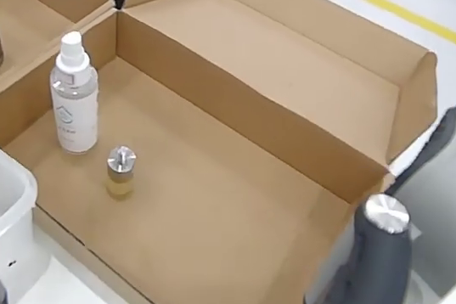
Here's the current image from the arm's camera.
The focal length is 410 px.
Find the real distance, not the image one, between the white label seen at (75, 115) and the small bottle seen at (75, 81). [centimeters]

Around 3.9 centimetres

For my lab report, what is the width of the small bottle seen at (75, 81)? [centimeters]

Around 3.7 centimetres

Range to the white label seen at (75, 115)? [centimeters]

Around 35.3 centimetres

